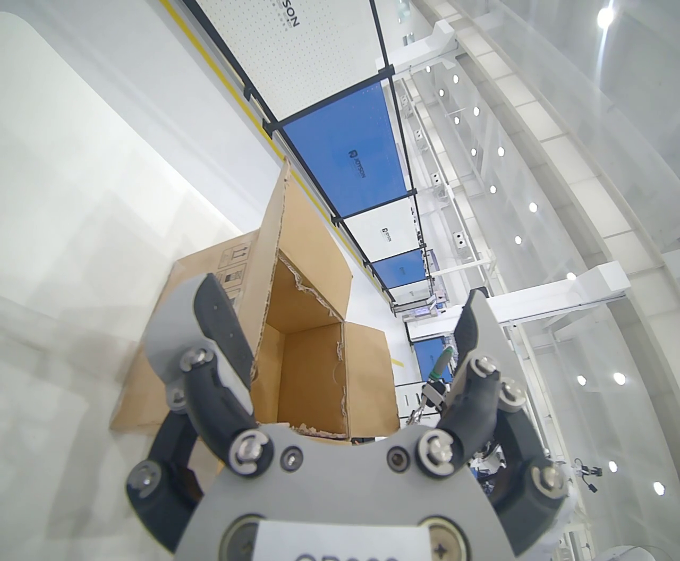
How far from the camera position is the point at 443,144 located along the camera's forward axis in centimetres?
691.9

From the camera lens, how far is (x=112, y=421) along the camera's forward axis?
0.259 metres

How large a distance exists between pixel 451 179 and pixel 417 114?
195.8cm

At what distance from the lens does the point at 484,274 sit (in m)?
6.485

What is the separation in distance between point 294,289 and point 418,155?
7395 mm

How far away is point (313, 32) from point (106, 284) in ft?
7.287

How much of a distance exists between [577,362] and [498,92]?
6.153 metres

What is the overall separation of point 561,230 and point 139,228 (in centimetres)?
657.9

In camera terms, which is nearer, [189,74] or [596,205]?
[189,74]

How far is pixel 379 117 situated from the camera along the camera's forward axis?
227.9cm

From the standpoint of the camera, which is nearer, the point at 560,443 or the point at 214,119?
the point at 214,119

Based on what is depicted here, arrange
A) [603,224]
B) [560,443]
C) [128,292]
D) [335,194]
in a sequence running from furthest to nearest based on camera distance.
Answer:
1. [560,443]
2. [603,224]
3. [335,194]
4. [128,292]

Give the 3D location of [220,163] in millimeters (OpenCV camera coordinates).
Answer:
(-770, -714, 1514)

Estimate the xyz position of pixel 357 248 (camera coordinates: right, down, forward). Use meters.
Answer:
(0.172, -0.517, 4.155)

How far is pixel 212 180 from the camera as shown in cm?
141.5

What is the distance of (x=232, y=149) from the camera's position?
1.666 m

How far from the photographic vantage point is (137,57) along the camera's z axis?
3.582 feet

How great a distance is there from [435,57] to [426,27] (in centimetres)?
95.5

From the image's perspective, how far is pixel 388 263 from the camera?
463.3 centimetres

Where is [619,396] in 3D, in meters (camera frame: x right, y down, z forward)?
(5.271, 2.245, 4.439)

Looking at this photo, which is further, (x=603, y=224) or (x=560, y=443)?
(x=560, y=443)

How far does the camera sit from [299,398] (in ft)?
1.663

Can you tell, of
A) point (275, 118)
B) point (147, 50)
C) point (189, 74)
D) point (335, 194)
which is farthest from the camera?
point (335, 194)
